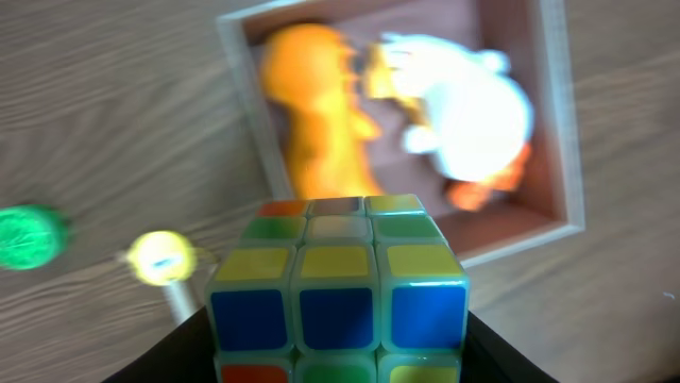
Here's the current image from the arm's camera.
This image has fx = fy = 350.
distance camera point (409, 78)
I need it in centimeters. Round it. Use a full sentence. Relative to the camera, point (409, 78) sits at a depth of 25 cm.
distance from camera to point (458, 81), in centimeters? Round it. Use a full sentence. Point (458, 81) has a depth from the camera of 24 cm.
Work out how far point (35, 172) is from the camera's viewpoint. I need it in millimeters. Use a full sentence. Measured from the camera, point (35, 172) is 284 mm away.
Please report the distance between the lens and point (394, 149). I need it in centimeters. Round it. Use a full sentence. From the viewpoint of this photo, point (394, 149) is 31 cm away.
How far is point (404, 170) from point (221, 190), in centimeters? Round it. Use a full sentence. A straight line from point (404, 170) to point (221, 190) would be 16 cm long.
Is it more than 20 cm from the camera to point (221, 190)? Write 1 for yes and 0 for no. 1
